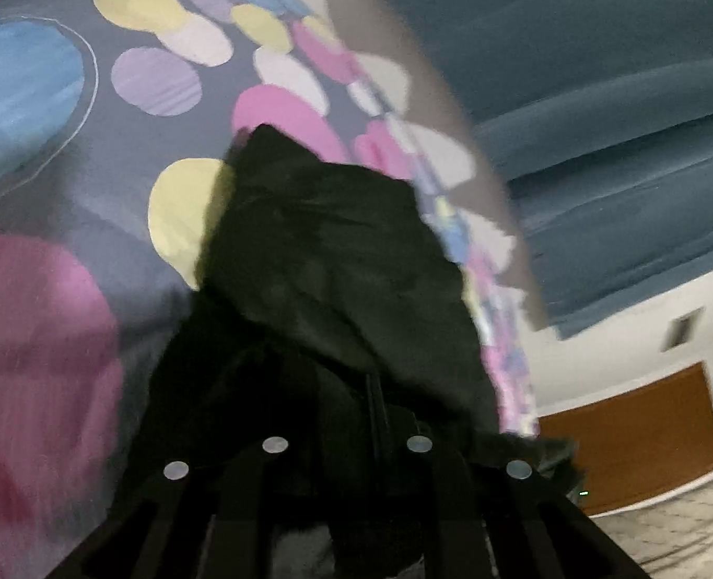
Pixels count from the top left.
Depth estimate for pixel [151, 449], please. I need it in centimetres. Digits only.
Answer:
9.9
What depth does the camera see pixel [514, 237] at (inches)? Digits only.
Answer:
37.1
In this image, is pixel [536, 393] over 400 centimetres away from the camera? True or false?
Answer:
False
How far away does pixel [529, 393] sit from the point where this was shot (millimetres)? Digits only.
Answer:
987
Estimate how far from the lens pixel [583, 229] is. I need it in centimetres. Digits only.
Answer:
79.8
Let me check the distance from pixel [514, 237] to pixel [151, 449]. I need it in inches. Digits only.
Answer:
41.6
